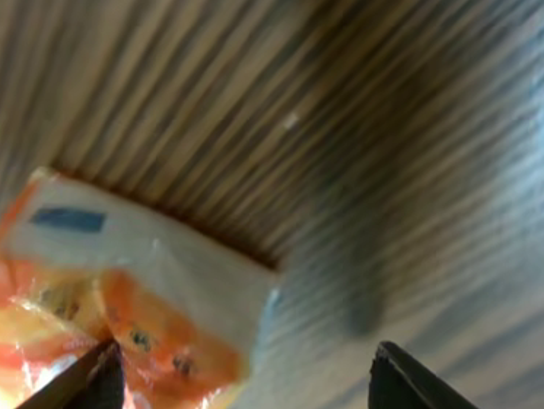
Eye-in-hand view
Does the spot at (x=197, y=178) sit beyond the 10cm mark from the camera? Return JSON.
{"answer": false}

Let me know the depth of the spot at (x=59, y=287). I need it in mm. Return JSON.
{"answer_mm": 78}

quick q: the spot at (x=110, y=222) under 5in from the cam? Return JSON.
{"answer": true}

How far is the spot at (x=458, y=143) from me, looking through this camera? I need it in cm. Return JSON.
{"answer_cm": 7.2}

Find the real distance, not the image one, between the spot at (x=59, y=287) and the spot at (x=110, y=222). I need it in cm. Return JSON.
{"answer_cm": 1.4}

